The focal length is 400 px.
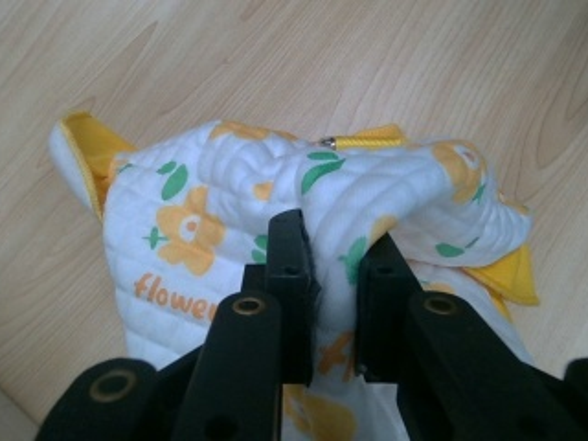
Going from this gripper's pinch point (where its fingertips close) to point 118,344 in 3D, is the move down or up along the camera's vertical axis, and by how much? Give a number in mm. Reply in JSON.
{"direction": "down", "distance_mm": 67}

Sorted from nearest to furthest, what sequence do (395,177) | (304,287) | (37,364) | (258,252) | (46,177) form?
(304,287) → (395,177) → (258,252) → (37,364) → (46,177)

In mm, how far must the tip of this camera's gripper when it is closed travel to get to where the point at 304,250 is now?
24

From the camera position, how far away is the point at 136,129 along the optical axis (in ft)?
0.869

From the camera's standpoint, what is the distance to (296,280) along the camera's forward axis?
0.079 m

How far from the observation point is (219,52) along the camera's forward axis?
0.905 feet

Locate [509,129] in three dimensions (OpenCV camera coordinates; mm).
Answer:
(138, -58, 258)

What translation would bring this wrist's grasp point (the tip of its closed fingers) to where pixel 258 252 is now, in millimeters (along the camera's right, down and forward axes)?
(-18, 4, 23)

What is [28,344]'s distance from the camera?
23.6cm

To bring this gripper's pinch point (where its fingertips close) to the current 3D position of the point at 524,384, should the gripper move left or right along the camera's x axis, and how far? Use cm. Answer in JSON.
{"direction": "right", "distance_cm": 2.5}

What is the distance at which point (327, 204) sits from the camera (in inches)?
4.05

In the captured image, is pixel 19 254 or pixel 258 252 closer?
pixel 258 252

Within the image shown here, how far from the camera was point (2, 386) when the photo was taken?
0.231 meters

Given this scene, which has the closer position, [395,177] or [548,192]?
[395,177]

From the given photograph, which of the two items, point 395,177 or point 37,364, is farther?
point 37,364

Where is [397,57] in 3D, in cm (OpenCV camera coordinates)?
(7.0, -11.0, 27.1)

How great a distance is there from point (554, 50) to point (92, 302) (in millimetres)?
340

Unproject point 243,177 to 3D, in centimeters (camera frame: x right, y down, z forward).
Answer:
(-1.8, -1.6, 14.3)

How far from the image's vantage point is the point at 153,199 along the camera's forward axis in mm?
164

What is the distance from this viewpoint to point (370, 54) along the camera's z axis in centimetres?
27.2

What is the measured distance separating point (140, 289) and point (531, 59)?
11.06 inches

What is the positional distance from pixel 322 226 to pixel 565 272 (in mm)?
208

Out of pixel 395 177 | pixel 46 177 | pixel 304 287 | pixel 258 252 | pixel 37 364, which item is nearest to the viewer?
pixel 304 287

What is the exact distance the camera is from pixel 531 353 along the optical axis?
0.228 m

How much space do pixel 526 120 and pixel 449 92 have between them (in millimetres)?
51

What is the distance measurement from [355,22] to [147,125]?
0.160 metres
